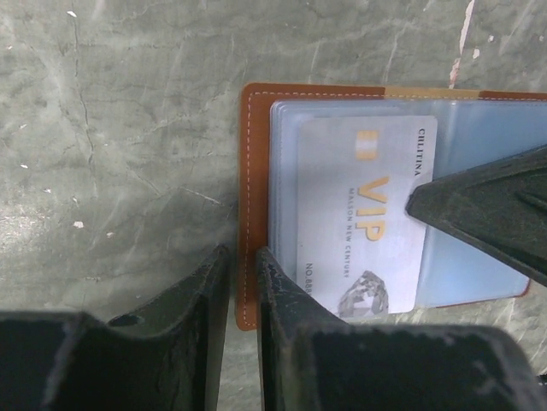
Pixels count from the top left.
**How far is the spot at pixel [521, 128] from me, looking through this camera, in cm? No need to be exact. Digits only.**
16

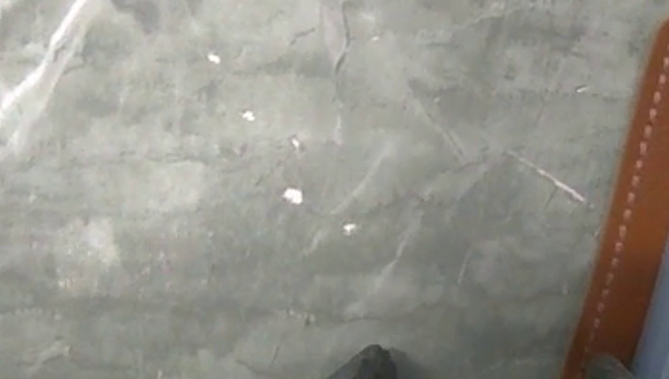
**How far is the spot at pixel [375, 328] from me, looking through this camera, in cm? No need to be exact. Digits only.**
15

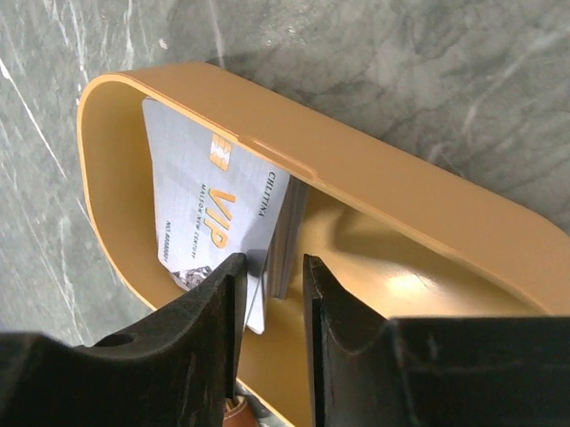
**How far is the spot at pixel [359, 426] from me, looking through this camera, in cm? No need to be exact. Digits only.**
5

